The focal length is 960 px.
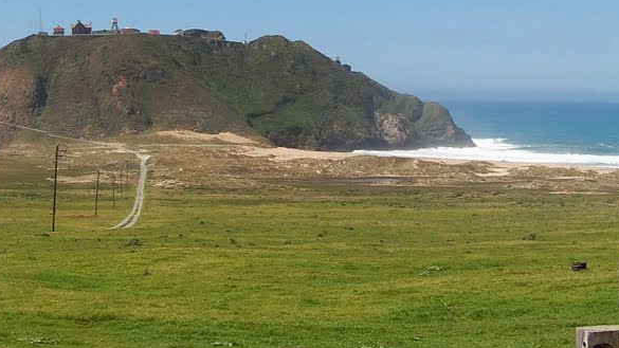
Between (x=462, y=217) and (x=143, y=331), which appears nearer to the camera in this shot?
(x=143, y=331)

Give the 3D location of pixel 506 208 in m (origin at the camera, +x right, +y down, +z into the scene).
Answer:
(15.75, 2.80, 75.95)

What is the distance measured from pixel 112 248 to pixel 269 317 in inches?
831

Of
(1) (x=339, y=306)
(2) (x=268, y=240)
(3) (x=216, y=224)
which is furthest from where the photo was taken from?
(3) (x=216, y=224)

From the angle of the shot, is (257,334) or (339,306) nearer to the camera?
(257,334)

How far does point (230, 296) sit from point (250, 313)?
363 cm

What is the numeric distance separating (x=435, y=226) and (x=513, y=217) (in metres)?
8.38

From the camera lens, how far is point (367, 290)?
31.9 m

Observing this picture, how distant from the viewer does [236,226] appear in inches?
2478

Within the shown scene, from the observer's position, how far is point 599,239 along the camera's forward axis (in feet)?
159

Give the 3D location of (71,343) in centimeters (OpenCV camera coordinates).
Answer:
(-559, 399, 2287)

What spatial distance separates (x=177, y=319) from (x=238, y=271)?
36.4 ft

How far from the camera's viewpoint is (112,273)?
121 feet

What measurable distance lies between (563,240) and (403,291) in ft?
67.0

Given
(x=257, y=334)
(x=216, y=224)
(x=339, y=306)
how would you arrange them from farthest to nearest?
(x=216, y=224) > (x=339, y=306) > (x=257, y=334)

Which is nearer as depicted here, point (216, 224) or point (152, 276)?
point (152, 276)

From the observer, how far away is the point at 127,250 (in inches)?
1764

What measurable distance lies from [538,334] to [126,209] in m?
61.1

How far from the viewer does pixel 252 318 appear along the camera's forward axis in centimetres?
2693

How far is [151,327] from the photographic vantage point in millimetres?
25633

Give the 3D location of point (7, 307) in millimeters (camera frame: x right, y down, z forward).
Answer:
(-8706, 3863, 28206)

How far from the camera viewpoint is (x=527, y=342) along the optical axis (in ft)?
70.7

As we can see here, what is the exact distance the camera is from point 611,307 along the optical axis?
26.3 metres
